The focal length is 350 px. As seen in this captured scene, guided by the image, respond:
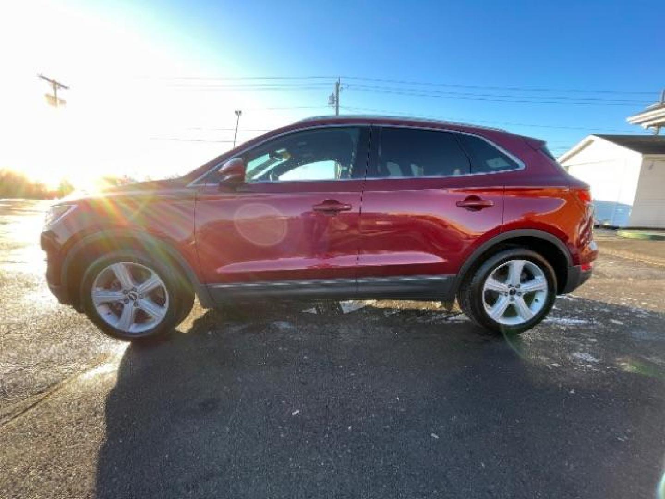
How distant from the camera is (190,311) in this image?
3.02 meters

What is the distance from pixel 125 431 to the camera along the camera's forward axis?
192cm

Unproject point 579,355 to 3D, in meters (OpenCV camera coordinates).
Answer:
(2.04, 0.87, 2.85)

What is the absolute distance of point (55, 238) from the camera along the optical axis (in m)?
2.79

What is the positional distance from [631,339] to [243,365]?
346cm

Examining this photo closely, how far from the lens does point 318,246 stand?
2.78 m

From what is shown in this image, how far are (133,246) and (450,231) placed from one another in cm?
260

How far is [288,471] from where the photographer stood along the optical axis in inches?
65.6

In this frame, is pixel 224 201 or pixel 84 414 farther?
pixel 224 201

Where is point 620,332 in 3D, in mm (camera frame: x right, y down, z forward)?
(2767, 800, 3318)

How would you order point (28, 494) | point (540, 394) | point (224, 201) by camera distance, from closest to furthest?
point (28, 494)
point (540, 394)
point (224, 201)

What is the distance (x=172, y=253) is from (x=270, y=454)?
1.72 metres

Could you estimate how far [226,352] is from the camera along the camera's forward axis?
9.18 ft

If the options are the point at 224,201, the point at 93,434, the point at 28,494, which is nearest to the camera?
the point at 28,494

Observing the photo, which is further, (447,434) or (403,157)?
(403,157)

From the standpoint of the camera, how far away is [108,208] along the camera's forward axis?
2.76 meters

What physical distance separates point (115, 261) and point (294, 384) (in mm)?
1766

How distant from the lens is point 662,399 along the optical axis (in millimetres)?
2264

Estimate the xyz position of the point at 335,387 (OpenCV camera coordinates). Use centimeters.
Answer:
(2, 94, 236)

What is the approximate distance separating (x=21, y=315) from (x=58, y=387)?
1662 millimetres

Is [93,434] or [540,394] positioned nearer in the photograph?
[93,434]

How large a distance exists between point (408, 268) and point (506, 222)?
90cm

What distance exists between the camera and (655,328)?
343cm
